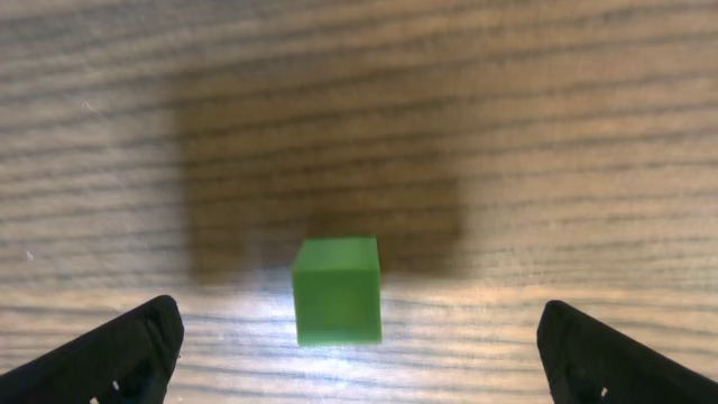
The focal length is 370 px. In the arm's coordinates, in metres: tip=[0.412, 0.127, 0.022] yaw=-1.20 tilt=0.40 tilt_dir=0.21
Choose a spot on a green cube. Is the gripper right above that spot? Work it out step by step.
Green cube: at (338, 291)
Going straight down, the gripper lands at: (361, 314)
Error right in the picture: about -0.006 m
Error up in the picture: about 0.007 m
Picture right, in the arm's axes = (cos(yaw), sin(yaw)) = (cos(-1.20), sin(-1.20)) = (0.362, -0.932)
Picture up, in the arm's axes = (-sin(yaw), cos(yaw)) = (0.932, 0.362)
Move = error right * picture right + error up * picture up = -0.006 * (0.362, -0.932) + 0.007 * (0.932, 0.362) = (0.004, 0.008) m
Target = tip + move = (0.412, 0.127) + (0.004, 0.008) = (0.416, 0.135) m
Length of the move = sqrt(0.004^2 + 0.008^2) = 0.009 m
Lined up (within 0.02 m)? 0.009 < 0.02, so yes
